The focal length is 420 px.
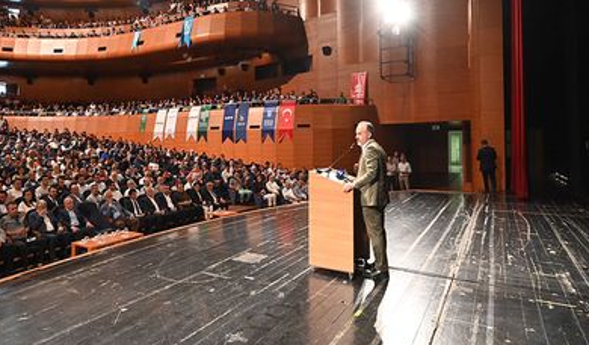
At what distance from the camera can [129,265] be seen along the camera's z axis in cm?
399

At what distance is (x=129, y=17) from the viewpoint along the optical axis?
2038cm

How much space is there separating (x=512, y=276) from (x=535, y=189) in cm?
791

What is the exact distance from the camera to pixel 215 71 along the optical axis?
1841 cm

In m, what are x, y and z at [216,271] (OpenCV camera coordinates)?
(-0.71, 0.87, 3.83)

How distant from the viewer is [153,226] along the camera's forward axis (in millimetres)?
6079

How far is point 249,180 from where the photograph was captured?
8932 mm

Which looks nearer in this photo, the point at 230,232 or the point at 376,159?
the point at 376,159

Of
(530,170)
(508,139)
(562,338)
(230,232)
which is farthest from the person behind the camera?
(530,170)

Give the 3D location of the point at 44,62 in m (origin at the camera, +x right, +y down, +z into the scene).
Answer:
(-11.51, -5.02, 18.17)

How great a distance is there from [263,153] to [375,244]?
9719 mm

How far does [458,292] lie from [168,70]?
1857 cm

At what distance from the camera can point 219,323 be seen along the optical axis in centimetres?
276

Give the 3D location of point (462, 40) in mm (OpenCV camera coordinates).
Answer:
(4724, -3781, 12241)

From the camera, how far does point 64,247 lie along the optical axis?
4.93 meters

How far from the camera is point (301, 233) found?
17.9 feet

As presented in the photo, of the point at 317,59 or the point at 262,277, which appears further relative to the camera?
the point at 317,59

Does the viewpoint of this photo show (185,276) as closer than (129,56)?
Yes

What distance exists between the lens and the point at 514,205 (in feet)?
26.5

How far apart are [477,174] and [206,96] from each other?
449 inches

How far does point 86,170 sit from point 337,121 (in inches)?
287

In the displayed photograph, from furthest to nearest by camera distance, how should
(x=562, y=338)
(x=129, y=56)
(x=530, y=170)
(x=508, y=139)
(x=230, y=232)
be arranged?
(x=129, y=56), (x=530, y=170), (x=508, y=139), (x=230, y=232), (x=562, y=338)

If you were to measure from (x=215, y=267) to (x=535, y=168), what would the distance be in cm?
1204
